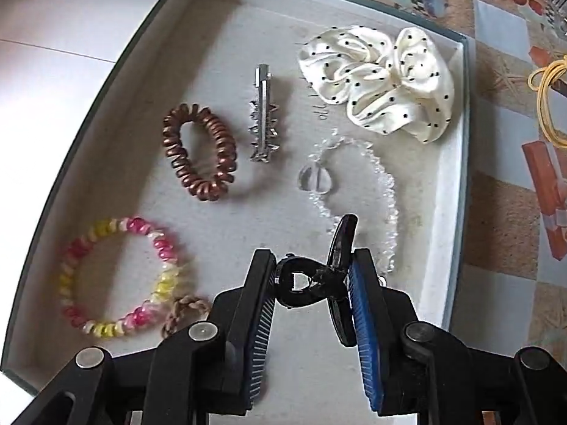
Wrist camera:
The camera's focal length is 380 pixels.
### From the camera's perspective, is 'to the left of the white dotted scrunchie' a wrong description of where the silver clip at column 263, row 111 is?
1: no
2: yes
1

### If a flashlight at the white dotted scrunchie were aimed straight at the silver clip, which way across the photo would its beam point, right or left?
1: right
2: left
2

